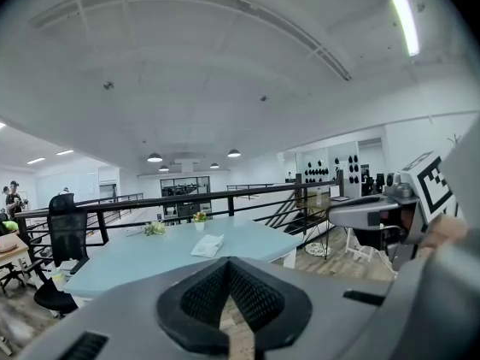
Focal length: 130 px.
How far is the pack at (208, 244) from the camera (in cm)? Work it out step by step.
Physical size ≈ 12.3 cm
Edge pixels: (197, 243), (221, 247)
Size in the image = sqrt((221 - 197)^2 + (247 - 243)^2) = 24 px
Distance from the camera = focal length * physical size / size in the image = 130 * 12.3 / 24 = 66.6 cm
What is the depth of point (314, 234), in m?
2.028
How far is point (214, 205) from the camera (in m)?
7.789
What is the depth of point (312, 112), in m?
2.735
